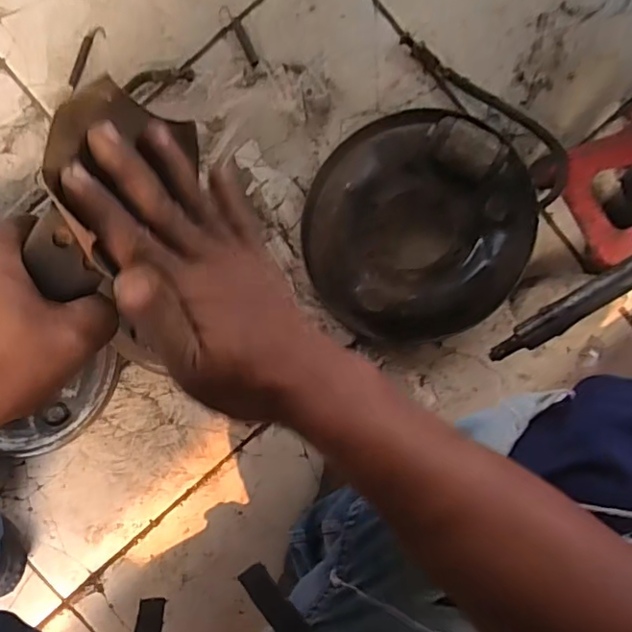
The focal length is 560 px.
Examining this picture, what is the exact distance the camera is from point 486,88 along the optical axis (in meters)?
0.846

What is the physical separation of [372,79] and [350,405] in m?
0.640

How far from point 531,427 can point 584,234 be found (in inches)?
21.80

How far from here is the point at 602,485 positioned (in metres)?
0.333

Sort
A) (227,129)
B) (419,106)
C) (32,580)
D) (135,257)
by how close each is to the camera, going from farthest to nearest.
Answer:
(419,106) → (227,129) → (32,580) → (135,257)

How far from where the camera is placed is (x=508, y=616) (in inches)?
11.35

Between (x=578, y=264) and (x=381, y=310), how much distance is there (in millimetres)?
281

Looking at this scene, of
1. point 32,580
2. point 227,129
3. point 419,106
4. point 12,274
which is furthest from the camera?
point 419,106

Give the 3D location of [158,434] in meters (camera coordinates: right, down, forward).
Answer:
(-0.209, 0.155, 0.703)

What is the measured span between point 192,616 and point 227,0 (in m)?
0.778

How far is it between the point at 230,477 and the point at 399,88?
53.8 centimetres

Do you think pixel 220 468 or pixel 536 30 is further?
pixel 536 30

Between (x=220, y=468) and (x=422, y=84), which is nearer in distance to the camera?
(x=220, y=468)

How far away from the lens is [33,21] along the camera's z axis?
0.718m

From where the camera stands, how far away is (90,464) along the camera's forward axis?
666mm

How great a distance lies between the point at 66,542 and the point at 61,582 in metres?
0.055

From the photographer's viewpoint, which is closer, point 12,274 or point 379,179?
point 12,274

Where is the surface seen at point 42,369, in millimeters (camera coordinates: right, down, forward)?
(-121, 22, 229)

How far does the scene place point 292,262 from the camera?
2.522ft

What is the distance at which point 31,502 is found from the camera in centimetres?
63.8

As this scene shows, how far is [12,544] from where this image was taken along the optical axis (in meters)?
0.588

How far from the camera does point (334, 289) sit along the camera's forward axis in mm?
761

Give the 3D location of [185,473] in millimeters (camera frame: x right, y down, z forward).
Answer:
(-170, 205, 698)
